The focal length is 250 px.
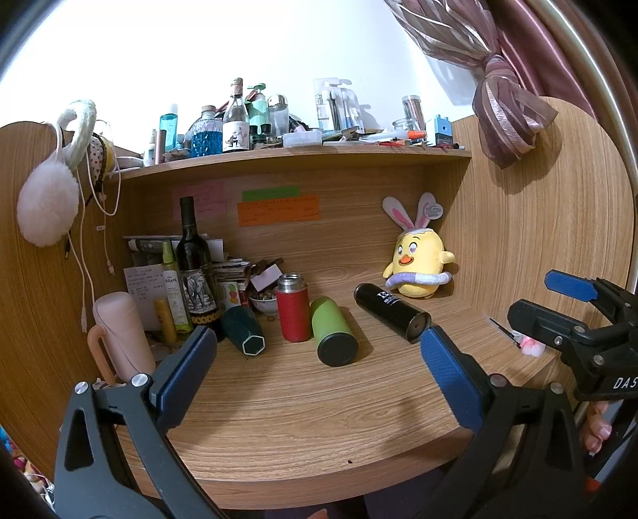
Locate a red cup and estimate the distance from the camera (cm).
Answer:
[293,313], 44.5 cm

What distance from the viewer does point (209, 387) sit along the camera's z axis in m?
0.325

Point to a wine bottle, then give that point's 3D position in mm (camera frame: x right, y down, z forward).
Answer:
[194, 268], at (-234, 18, 418)

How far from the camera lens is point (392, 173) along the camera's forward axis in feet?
2.136

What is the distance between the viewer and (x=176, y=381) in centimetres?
6.8

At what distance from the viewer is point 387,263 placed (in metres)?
0.715

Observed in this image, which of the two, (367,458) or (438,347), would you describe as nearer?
(438,347)

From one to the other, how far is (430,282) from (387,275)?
17.3 centimetres

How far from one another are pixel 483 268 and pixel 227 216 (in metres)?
0.640

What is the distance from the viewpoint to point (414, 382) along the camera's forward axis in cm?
31.5

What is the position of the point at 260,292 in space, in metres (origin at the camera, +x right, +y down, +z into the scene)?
(-0.141, 0.082, 0.569)

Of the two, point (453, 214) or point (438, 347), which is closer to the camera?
point (438, 347)

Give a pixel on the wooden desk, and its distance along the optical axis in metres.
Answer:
(303,403), 0.298 metres

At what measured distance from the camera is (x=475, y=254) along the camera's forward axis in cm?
49.3

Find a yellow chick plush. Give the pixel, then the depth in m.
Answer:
(419,260), 0.564 m

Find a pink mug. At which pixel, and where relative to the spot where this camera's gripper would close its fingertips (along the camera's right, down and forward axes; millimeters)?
(120, 335), offset (-310, 86, 142)

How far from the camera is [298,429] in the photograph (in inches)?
9.89

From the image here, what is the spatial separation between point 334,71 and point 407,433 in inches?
32.86

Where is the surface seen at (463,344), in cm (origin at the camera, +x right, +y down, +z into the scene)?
(27.0, 16.1, 38.1)

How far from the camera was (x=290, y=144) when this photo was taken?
37.1 centimetres

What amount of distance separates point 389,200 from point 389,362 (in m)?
0.440

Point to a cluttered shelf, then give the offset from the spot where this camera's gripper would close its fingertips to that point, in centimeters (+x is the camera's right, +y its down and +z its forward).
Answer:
(295,154), offset (-3.9, -21.0, 25.4)
